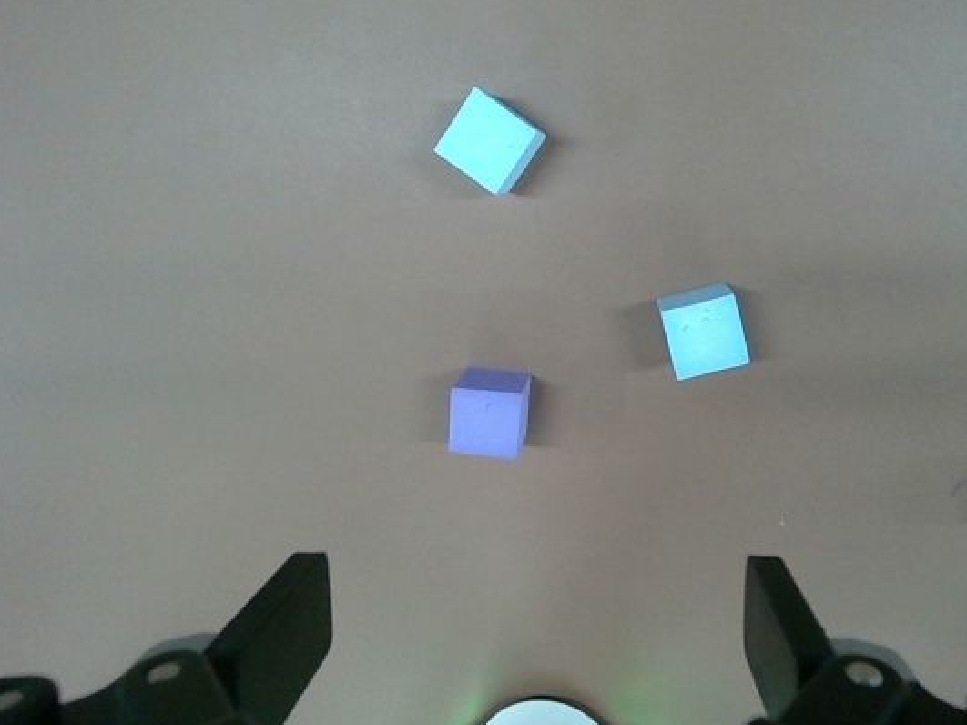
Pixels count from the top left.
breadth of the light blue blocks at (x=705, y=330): 63mm
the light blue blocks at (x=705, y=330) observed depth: 570mm
